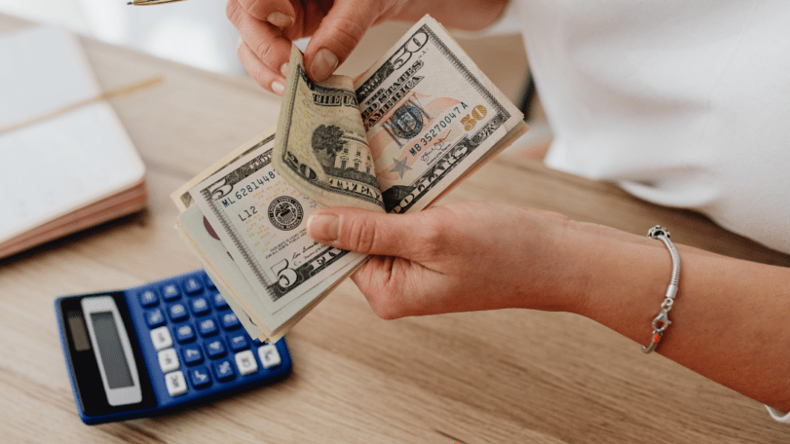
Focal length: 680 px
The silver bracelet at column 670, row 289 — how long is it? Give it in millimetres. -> ~56 millimetres
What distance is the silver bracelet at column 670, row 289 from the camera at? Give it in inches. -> ~12.4 inches
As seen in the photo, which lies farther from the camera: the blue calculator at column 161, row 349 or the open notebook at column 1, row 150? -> The open notebook
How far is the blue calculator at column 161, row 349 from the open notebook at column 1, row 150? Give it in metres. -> ~0.185 metres
